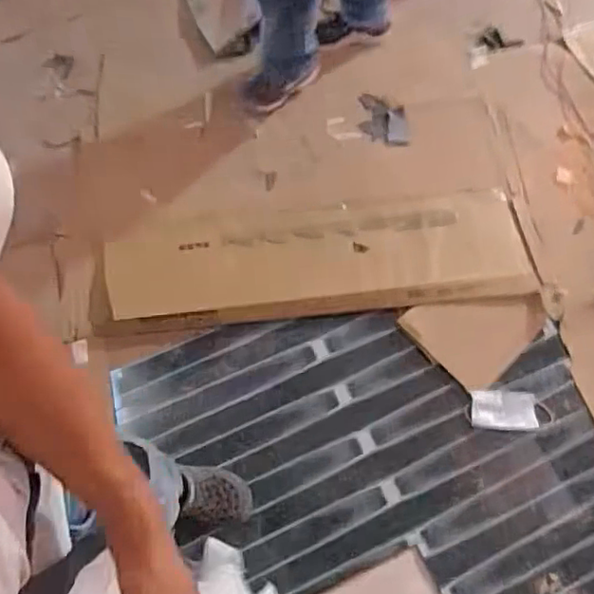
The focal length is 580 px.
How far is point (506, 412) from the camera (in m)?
1.53
